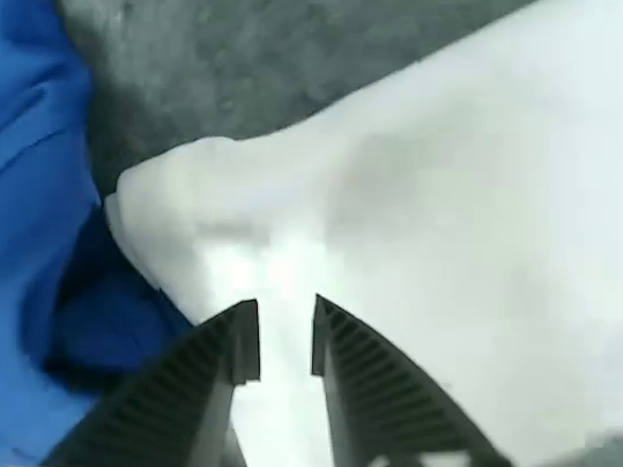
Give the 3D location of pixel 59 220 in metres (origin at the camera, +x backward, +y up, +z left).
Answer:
(-0.108, 0.003, 0.053)

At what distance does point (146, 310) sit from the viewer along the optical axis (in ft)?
0.47

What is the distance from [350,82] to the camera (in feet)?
0.45

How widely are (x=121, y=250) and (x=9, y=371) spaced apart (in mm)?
58

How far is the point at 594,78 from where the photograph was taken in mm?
138

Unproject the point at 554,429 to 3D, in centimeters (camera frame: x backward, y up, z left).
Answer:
(-18.3, -6.7, -8.2)

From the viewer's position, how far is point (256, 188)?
0.15m

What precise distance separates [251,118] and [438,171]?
5.4 centimetres

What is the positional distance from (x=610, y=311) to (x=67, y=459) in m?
0.16

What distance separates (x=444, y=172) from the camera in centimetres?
14.7

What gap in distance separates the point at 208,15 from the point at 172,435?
0.10m

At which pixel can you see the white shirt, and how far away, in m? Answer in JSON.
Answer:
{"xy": [439, 214], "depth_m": 0.152}

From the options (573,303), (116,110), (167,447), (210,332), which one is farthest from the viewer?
(573,303)

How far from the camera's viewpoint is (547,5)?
0.13 meters

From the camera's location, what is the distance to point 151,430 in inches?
3.41

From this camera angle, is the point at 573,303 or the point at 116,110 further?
the point at 573,303

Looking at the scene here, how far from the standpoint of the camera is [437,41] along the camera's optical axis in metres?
0.13

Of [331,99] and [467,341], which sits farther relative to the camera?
[467,341]
